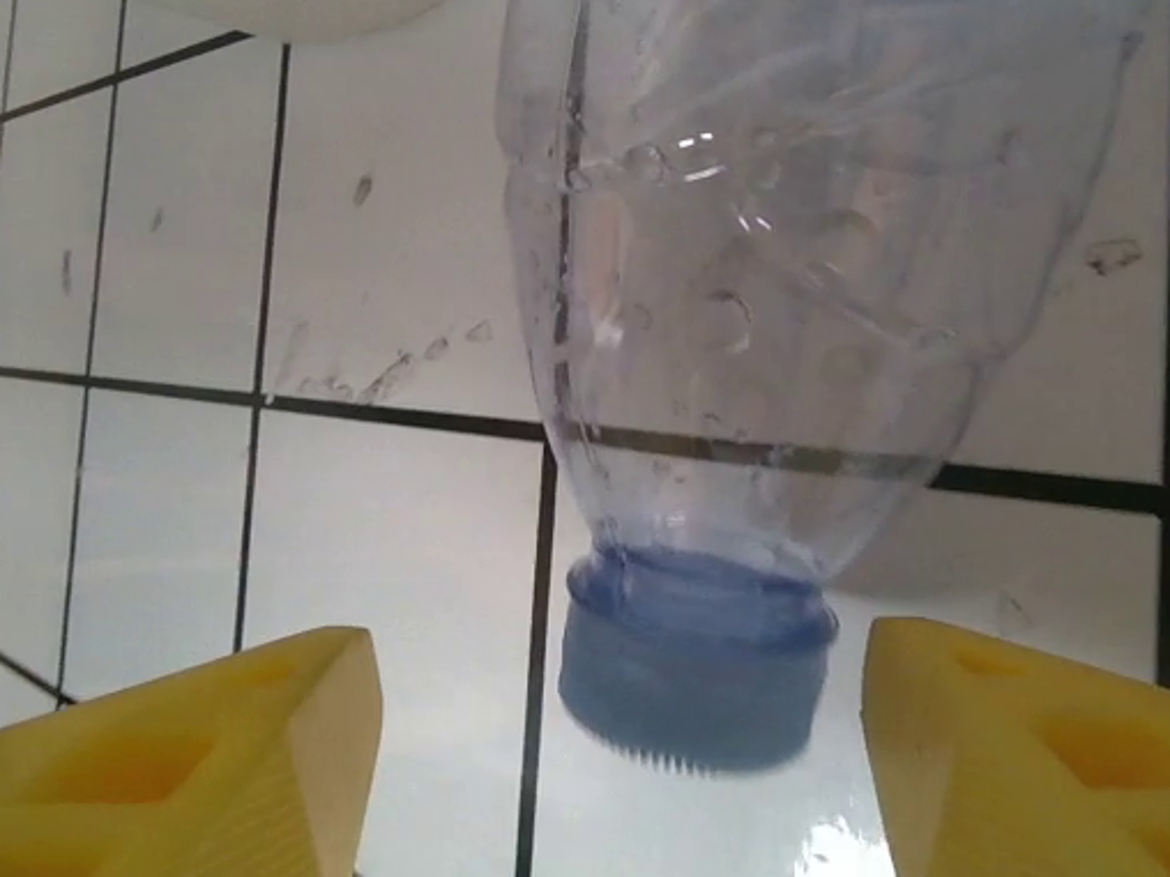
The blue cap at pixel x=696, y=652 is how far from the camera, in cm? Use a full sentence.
The blue cap at pixel x=696, y=652 is at a depth of 9.5 cm.
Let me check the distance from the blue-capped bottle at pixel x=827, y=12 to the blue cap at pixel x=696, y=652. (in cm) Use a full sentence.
In the real scene, the blue-capped bottle at pixel x=827, y=12 and the blue cap at pixel x=696, y=652 are separated by 8.9 cm, point to point.
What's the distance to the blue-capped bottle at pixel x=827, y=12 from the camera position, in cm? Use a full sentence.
From where the picture was taken, the blue-capped bottle at pixel x=827, y=12 is about 12.9 cm away.
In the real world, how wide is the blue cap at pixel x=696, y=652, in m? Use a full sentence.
From the image, the width of the blue cap at pixel x=696, y=652 is estimated at 0.029 m.
